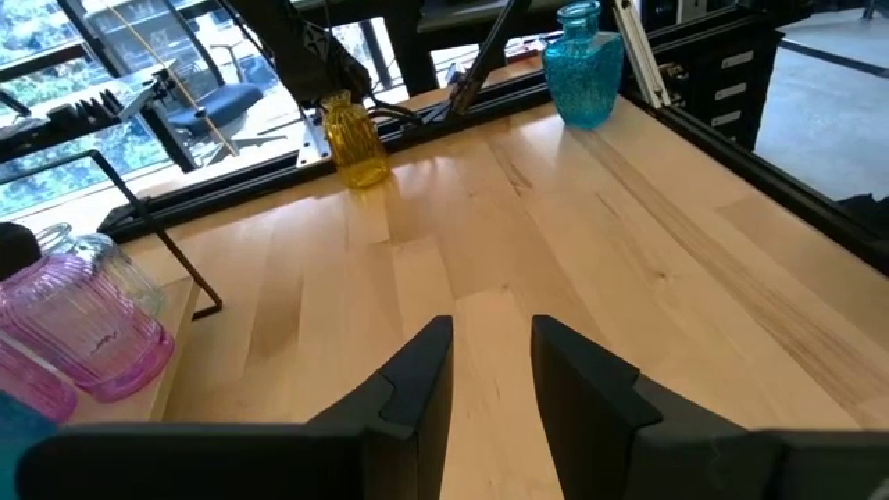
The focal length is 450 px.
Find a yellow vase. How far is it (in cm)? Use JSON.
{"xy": [350, 129], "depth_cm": 51.6}
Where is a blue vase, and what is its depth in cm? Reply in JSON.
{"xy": [585, 56], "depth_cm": 47.3}
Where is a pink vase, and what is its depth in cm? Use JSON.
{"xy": [70, 314], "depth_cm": 28.6}
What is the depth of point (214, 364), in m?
0.390
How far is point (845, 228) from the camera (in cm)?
32.7
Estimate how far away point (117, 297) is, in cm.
31.4
